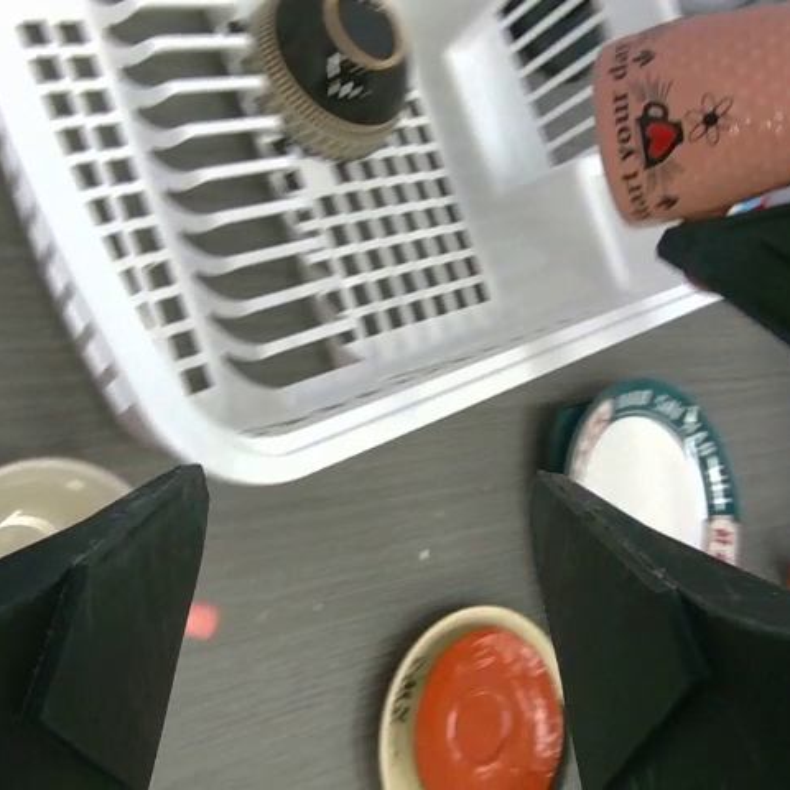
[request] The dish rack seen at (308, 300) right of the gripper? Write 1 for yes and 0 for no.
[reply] 0
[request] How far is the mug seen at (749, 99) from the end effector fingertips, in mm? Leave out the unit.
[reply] 180
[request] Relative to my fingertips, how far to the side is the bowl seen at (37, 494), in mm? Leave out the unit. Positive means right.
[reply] -128
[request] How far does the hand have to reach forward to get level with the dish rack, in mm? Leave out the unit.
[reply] 241
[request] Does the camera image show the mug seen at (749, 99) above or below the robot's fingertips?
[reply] above
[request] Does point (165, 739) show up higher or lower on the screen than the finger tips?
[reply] lower
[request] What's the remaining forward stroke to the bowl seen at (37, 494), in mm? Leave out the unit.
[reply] 64
